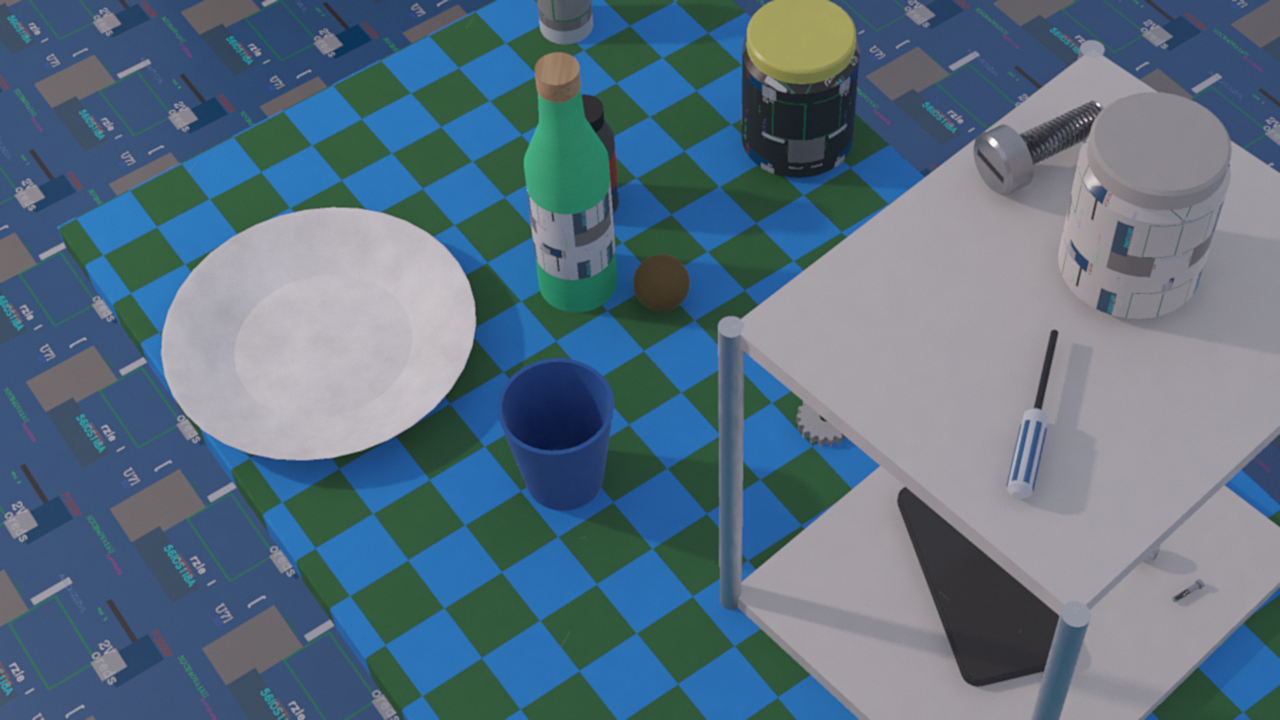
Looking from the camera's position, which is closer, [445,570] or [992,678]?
[992,678]

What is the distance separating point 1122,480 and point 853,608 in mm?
334

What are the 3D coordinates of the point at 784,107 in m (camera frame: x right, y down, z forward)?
(0.109, -0.191, 1.509)

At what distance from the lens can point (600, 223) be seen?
4.721 feet

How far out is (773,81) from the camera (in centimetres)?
149.8

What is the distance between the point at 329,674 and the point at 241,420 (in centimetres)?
68.3

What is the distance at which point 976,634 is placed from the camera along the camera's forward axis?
131.5 centimetres

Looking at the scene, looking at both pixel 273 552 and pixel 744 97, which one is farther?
pixel 273 552

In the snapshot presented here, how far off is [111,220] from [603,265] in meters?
0.405

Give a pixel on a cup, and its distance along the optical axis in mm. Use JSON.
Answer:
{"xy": [557, 422], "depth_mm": 1416}

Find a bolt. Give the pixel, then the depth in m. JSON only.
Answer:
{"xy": [1020, 152], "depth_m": 1.129}

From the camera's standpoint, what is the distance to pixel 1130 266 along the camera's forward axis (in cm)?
105.9

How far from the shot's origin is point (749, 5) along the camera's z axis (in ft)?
8.584

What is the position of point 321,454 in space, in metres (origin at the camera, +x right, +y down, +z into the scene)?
(-0.225, 0.067, 1.413)

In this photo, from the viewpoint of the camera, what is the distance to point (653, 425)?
1.446m

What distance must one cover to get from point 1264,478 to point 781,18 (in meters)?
0.948

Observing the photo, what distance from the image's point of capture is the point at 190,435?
2.249 meters

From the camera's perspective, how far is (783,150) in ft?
5.080

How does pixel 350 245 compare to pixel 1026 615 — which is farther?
pixel 350 245
